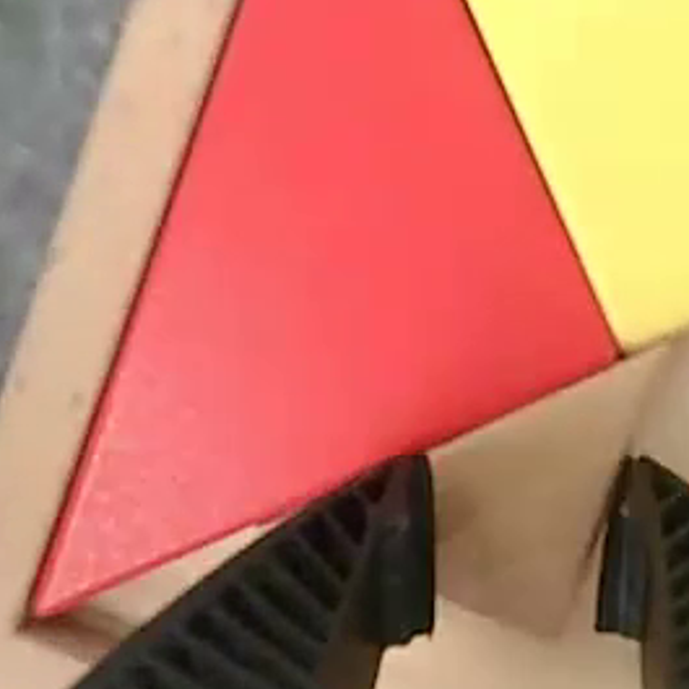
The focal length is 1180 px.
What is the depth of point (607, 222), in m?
0.124
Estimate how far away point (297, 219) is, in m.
0.126
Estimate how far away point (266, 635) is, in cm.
9.8
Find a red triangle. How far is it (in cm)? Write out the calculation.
Pixel: (365, 284)
Opposite edges: (183, 179), (603, 325)
Span in pixels = √((603 - 183)² + (325 - 179)²) = 445 px
Real span ≈ 4.7 cm
Depth = focal length · real span / span in pixels = 1180 · 4.7 / 445 = 12.5 cm
